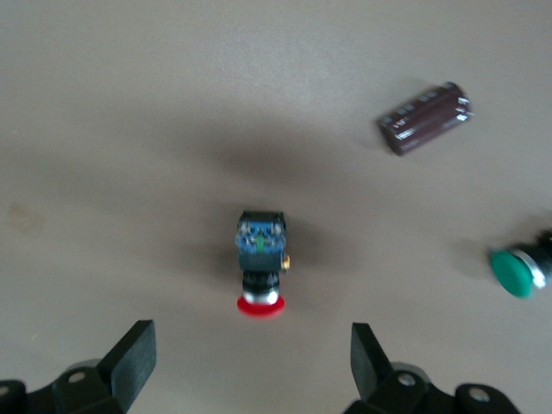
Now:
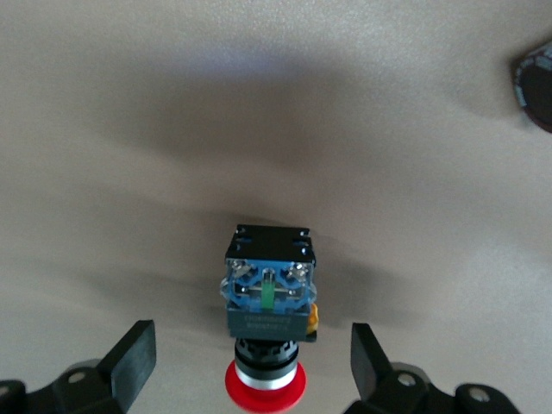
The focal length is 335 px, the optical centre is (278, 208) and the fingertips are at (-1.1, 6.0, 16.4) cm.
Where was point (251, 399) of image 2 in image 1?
[252, 311]
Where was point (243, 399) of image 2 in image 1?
[248, 311]
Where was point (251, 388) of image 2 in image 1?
[252, 304]
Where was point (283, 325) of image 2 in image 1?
[269, 261]
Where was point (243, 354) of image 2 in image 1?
[247, 281]
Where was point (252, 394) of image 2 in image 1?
[252, 308]
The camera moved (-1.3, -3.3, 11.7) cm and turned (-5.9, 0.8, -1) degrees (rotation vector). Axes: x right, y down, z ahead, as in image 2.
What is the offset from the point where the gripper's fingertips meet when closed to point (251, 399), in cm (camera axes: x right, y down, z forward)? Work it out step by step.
In image 1: (252, 311)
Lens distortion: small
Corrected for the turn = (252, 311) rotated by (5.9, -0.8, 1) degrees = (247, 274)
Disparity in y = 274 - 399 = -125 px
Pixels from centre = 274 - 208 = 66 px
Depth = (focal length · move down - pixels from centre · move ahead) / disparity = (335 · (-3.3) - 66 · 11.7) / (-125) = (-1105.5 - 772.2) / (-125) = -1877.7 / (-125) = 15.0 cm
Right of the camera = (x - centre x) · depth / focal length = (251 - 278) · 15.0 / 335 = -1.2 cm
Down from the camera = (y - centre y) · depth / focal length = (399 - 208) · 15.0 / 335 = 8.6 cm
From the fingertips = (right, down, depth) - fingertips = (-1.2, 8.6, 15.0) - (-1.1, 6.0, 16.4) = (-0.1, 2.6, -1.4) cm
Would closing now pinch that exact spot? no
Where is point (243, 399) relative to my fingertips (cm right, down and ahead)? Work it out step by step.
In image 1: (248, 311)
Lens distortion: small
Corrected for the turn = (248, 311) rotated by (5.9, -0.8, 1) degrees = (243, 274)
Disparity in y = 274 - 399 = -125 px
Pixels from centre = 274 - 208 = 66 px
Depth = (focal length · move down - pixels from centre · move ahead) / disparity = (335 · (-3.3) - 66 · 11.7) / (-125) = (-1105.5 - 772.2) / (-125) = -1877.7 / (-125) = 15.0 cm
Right of the camera ≈ -1.6 cm
Down from the camera ≈ 8.7 cm
From the fingertips = (right, down, depth) - fingertips = (-1.6, 8.7, 15.0) - (-1.1, 6.0, 16.4) = (-0.5, 2.7, -1.4) cm
Would closing now pinch that exact spot? no
